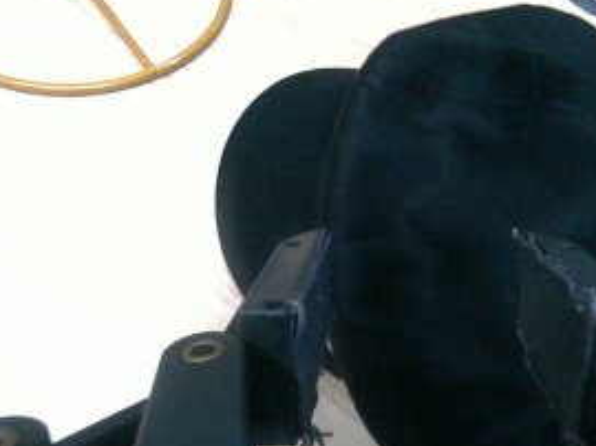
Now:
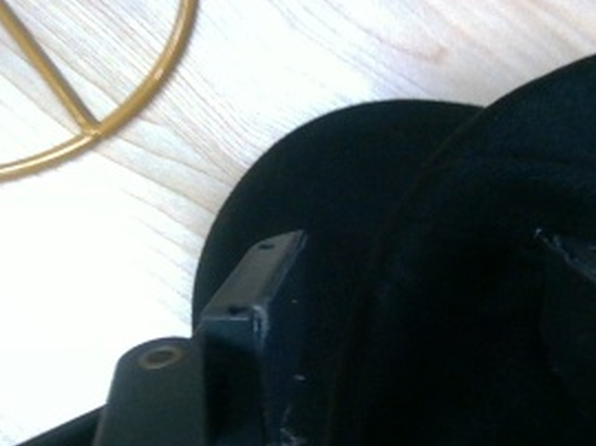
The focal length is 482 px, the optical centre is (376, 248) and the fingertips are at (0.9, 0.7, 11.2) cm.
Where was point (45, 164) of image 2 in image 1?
[114, 87]
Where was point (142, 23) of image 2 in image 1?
[194, 9]
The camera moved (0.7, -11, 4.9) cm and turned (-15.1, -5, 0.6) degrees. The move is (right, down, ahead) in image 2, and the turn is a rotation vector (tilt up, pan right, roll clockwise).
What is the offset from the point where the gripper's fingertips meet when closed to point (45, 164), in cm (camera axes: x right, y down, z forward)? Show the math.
Match in image 1: (114, 87)
Lens distortion: small
Corrected for the turn = (114, 87) rotated by (15.1, 5, -0.6) degrees = (134, -57)
Disparity in y = -57 - 164 = -221 px
Pixels from centre = -57 - 248 = -305 px
Depth = (focal length * move down - pixels from centre * move ahead) / disparity = (482 * (-11) - (-305) * 4.9) / (-221) = (-5302 - (-1494.5)) / (-221) = -3807.5 / (-221) = 17.2 cm
Right of the camera: about -12.0 cm
Down from the camera: about -3.1 cm
From the fingertips = (right, down, depth) - fingertips = (-12.0, -3.1, 17.2) - (0.9, 0.7, 11.2) = (-12.9, -3.8, 6.0) cm
Between the fingers? no
